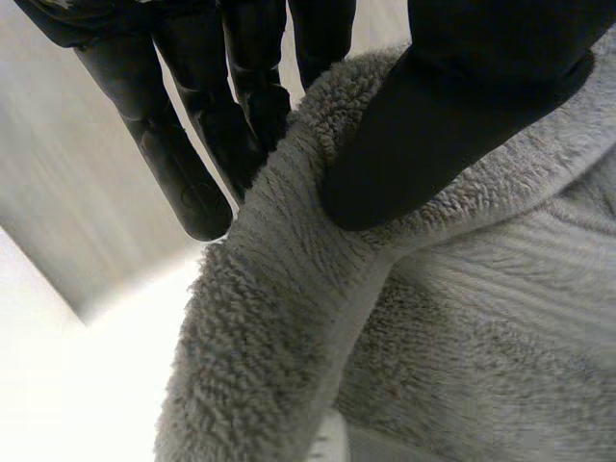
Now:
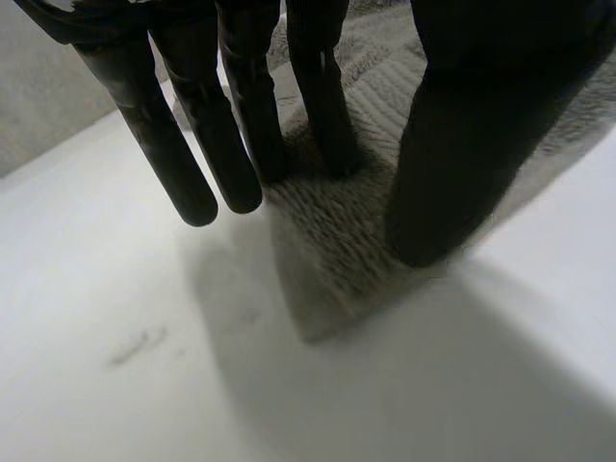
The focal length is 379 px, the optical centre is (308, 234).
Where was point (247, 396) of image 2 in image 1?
out of view
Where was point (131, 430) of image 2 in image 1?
out of view
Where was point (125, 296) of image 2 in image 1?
out of view
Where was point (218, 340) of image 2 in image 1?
out of view
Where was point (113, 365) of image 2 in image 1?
out of view
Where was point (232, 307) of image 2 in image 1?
out of view
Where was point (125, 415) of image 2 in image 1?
out of view
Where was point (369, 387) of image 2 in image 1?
out of view
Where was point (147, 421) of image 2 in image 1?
out of view
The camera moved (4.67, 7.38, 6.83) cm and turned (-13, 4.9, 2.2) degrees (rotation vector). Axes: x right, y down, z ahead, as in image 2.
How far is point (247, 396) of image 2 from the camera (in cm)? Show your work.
In image 1: out of view, so can't triangulate
Depth ≈ 11.4 cm
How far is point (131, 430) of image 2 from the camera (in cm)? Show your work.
In image 1: out of view, so can't triangulate
Depth ≈ 12.2 cm
